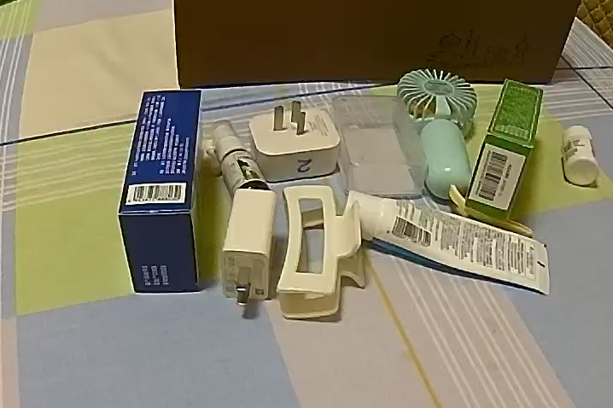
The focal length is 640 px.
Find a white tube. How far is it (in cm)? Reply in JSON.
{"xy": [438, 237], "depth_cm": 39.6}
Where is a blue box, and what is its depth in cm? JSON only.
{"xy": [158, 199], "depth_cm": 32.0}
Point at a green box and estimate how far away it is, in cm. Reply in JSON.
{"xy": [509, 137], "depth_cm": 37.6}
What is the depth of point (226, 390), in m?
0.328
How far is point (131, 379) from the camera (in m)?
0.324
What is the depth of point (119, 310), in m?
0.351
